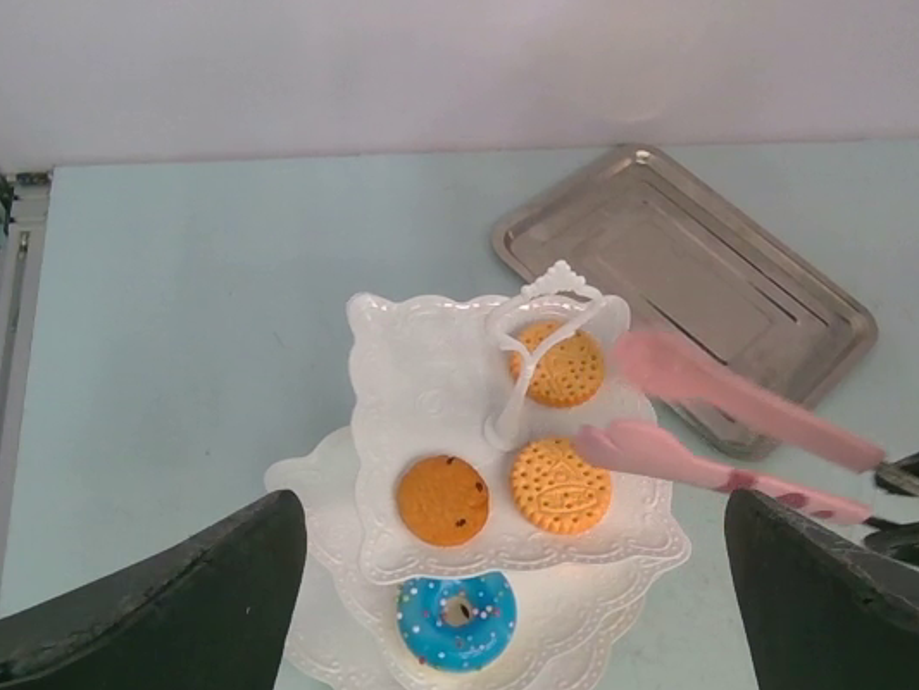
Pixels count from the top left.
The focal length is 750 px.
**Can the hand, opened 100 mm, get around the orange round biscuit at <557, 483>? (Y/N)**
Y

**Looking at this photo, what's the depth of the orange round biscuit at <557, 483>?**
Around 34.6 cm

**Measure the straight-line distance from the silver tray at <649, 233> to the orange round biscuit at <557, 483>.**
Around 52.1 cm

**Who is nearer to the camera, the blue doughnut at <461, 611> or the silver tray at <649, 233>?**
The blue doughnut

